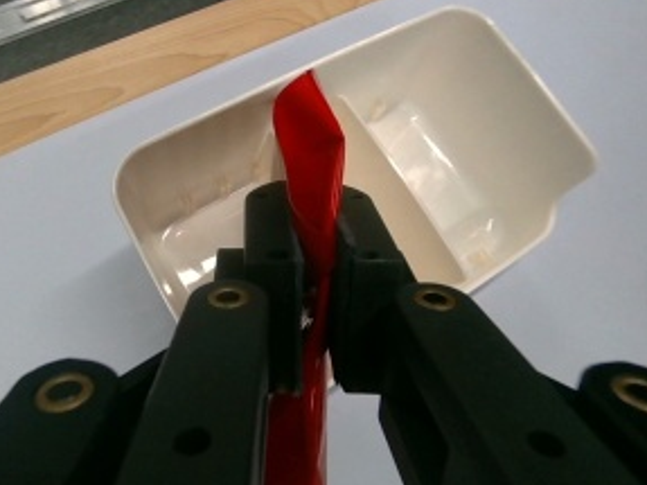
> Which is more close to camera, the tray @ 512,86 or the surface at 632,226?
The tray @ 512,86.
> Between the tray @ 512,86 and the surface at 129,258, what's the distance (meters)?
About 0.251m.
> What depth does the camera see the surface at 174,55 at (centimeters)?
About 36.0cm.
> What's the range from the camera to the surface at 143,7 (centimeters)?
About 108.1cm.
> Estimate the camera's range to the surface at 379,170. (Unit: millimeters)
About 293mm.
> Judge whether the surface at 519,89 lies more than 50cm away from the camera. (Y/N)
N.
